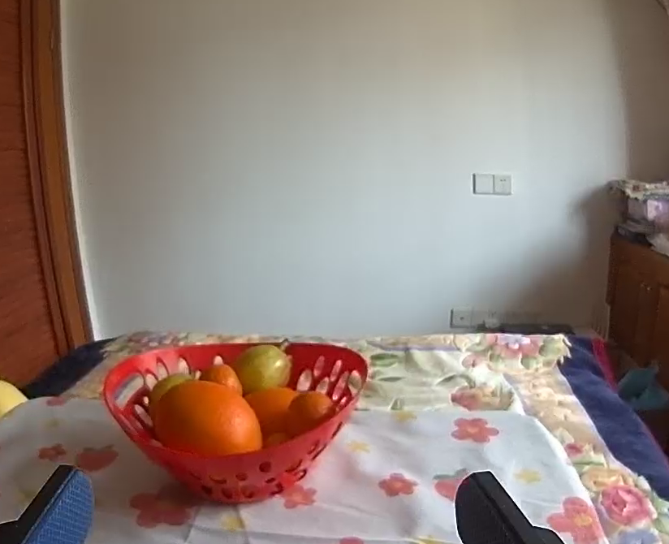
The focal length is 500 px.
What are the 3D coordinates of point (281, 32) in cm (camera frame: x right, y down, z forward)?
(-20.2, -105.3, 199.9)

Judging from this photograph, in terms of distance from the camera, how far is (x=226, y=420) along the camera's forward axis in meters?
0.37

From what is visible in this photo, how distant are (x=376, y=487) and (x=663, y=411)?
1.49 meters

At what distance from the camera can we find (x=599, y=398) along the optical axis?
1.11 m

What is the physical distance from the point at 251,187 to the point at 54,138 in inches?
38.98

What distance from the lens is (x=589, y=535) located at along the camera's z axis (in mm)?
343

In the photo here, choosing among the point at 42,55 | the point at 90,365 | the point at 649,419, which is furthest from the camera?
the point at 42,55

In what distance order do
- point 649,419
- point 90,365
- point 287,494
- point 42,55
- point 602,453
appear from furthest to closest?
point 42,55 > point 649,419 > point 90,365 > point 602,453 > point 287,494

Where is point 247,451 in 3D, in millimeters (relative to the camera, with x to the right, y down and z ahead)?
(-61, 128, 338)

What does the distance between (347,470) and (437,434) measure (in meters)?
0.12

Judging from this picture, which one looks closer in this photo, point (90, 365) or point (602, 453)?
point (602, 453)

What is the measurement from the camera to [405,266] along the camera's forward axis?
2211mm

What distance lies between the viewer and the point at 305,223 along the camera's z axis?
86.86 inches

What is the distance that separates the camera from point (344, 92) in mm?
2050

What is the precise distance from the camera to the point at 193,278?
2309 mm

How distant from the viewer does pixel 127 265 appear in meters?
2.32

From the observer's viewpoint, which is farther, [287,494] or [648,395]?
[648,395]

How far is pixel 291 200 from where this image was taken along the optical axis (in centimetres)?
218.5

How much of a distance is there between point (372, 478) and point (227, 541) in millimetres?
153

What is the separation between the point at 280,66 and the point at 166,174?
2.351ft

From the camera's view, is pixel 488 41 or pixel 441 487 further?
pixel 488 41

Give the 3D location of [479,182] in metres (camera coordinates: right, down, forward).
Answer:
(0.630, -0.396, 2.086)

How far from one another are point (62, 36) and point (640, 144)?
9.178 ft
